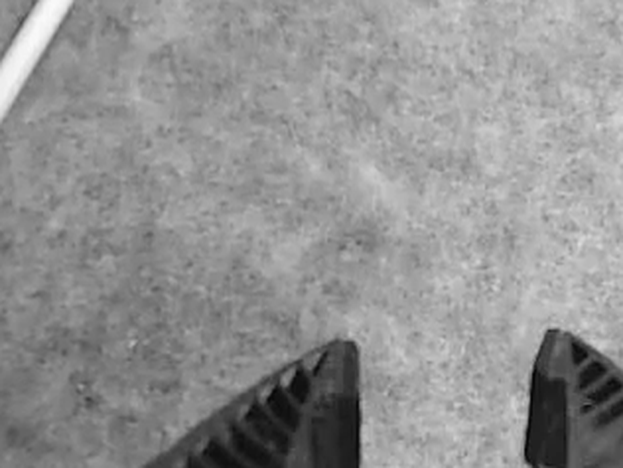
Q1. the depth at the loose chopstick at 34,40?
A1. 178 millimetres.

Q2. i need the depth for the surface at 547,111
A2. 186 millimetres.

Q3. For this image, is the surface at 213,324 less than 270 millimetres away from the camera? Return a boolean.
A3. True

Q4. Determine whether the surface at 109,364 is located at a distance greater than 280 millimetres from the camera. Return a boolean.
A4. False

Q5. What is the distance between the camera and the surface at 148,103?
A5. 180 millimetres.

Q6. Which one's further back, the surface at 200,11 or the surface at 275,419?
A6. The surface at 200,11.

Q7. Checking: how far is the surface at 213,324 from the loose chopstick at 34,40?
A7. 65 millimetres.

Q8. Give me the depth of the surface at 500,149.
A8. 183 millimetres.

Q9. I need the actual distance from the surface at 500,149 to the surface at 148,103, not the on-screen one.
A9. 72 millimetres.

